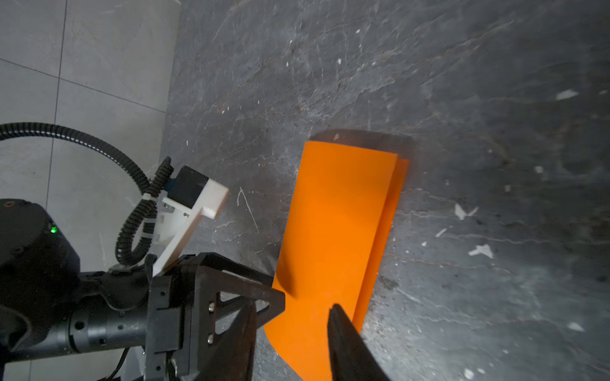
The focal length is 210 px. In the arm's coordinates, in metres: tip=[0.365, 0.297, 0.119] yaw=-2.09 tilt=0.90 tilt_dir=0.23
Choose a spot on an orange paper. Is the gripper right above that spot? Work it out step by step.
Orange paper: pixel (350, 180)
Spot straight below the gripper: (365, 275)
Gap right in the picture ≈ -0.007 m
Gap up in the picture ≈ 0.069 m
Picture right, in the arm's axes = (cos(yaw), sin(yaw)) = (cos(-2.09), sin(-2.09)) = (-0.496, -0.868)
Picture up, in the arm's axes = (-sin(yaw), cos(yaw)) = (0.868, -0.496)
Move = gap right × picture right + gap up × picture up = -0.007 × (-0.496, -0.868) + 0.069 × (0.868, -0.496) = (0.063, -0.028) m
Target = tip + move = (0.365, 0.297) + (0.063, -0.028) = (0.428, 0.269) m
Length of the move = √(0.063² + (-0.028)²) = 0.069 m
Lined up (within 0.02 m)? 0.069 ≥ 0.02, so no
